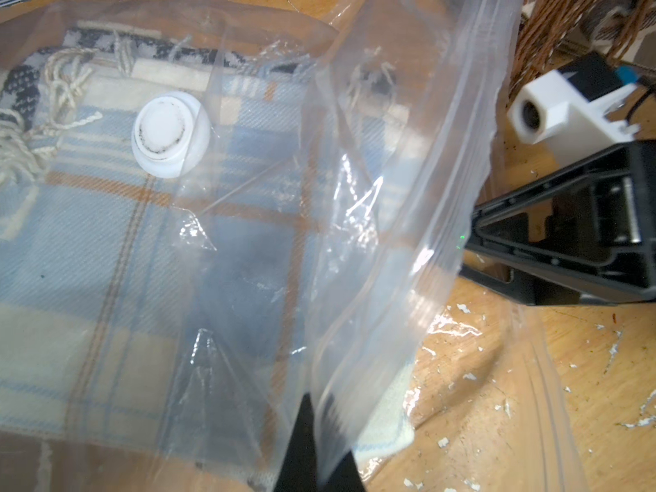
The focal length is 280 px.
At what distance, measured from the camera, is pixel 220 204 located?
0.17 meters

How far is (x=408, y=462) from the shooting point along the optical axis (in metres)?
0.20

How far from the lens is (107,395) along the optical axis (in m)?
0.14

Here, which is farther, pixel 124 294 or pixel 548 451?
pixel 548 451

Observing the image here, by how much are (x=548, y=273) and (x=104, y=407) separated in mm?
245

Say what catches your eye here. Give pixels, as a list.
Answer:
- vacuum bag (377, 214)

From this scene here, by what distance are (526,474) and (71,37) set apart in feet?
1.51

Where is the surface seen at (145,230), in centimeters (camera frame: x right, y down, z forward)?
(-11.1, -0.9, 15.9)

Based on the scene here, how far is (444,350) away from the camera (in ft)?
0.73

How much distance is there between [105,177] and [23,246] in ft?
0.19

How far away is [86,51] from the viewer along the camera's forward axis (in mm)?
195

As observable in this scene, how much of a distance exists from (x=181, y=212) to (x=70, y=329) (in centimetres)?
8.4

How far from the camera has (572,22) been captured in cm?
26.9

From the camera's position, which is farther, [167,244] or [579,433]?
[579,433]

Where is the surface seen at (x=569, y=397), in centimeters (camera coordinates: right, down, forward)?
(18.1, 10.7, 22.2)

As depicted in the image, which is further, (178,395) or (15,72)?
(15,72)

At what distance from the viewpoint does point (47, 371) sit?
5.26 inches

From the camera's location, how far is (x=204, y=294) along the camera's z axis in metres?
0.16
